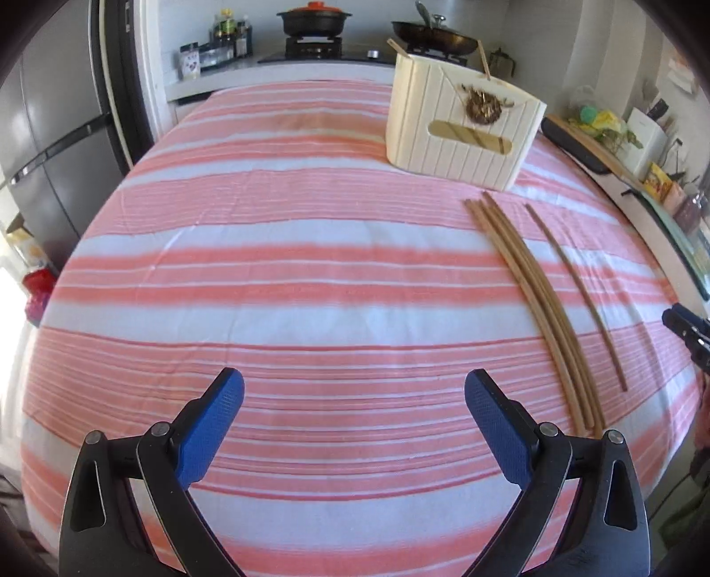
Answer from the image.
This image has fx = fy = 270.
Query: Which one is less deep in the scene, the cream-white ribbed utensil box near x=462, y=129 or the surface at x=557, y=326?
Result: surface at x=557, y=326
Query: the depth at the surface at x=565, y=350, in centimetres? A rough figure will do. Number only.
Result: 16
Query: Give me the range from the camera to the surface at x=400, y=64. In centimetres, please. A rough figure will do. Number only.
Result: 20
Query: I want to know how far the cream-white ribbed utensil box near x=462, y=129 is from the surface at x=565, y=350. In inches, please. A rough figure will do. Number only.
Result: 9
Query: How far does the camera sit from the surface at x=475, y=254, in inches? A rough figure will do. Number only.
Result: 8
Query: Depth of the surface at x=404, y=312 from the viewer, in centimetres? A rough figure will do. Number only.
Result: 17
